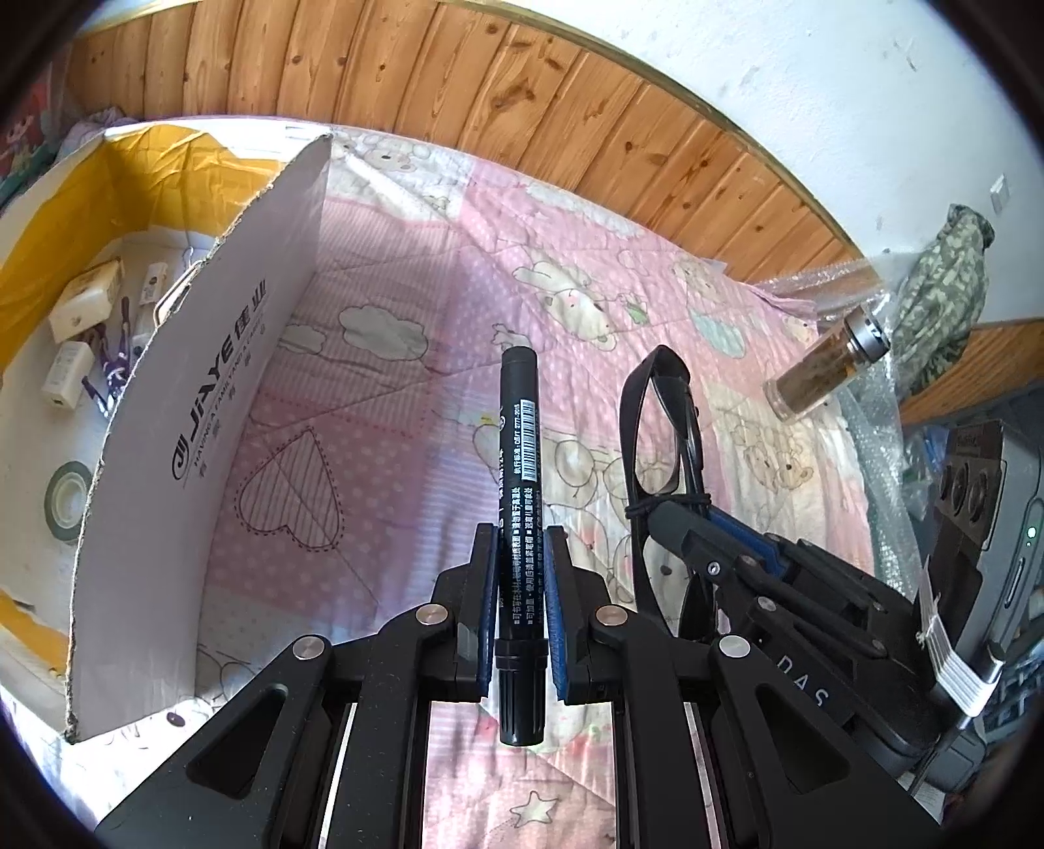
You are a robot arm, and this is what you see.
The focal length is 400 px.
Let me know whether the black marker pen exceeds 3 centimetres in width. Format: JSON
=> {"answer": false}
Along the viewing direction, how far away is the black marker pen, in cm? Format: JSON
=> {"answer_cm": 10.1}
